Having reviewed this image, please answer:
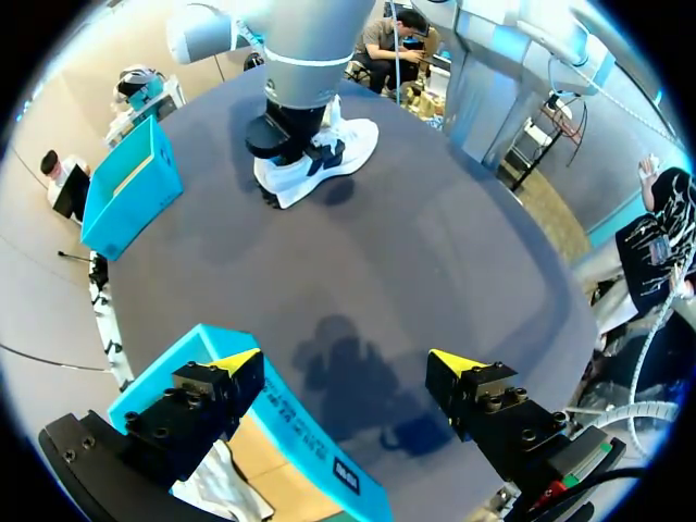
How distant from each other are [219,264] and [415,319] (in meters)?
0.37

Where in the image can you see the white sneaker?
[325,158]

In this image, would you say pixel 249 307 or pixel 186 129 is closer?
pixel 249 307

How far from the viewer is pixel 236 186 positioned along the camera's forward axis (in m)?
0.45

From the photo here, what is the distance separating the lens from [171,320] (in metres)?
0.35

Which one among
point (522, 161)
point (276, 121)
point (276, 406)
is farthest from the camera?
point (522, 161)

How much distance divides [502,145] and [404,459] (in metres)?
1.03

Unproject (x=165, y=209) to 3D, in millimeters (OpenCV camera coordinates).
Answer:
(-460, -146, 441)

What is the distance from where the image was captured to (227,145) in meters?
0.51

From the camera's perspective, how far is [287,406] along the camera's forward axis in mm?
263

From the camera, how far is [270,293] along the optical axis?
1.216ft

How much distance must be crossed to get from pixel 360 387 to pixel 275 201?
361mm

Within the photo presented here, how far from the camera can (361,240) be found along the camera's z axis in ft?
1.32

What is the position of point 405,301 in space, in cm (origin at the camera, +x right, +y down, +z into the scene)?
(9.6, 5.8, 36.5)

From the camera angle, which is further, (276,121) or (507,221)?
(507,221)

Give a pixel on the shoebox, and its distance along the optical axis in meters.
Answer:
(310, 442), 0.227 meters

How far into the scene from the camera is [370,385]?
12.60 inches

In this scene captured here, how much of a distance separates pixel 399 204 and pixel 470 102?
0.58 m

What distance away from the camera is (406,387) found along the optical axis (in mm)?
318
